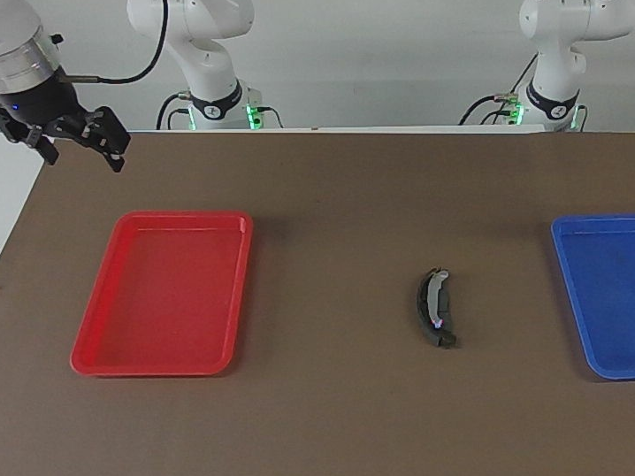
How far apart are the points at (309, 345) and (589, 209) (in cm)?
63.5
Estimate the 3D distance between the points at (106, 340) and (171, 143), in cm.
47.4
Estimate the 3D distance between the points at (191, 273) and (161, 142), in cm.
37.0
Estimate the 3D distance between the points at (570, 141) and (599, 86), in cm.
85.8
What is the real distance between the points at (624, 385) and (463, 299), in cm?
30.2
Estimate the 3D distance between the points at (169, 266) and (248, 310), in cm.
18.6
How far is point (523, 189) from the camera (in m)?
1.155
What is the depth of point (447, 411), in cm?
87.9
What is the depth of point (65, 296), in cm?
98.5
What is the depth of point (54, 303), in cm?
97.6
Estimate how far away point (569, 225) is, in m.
1.076
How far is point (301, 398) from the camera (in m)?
0.886
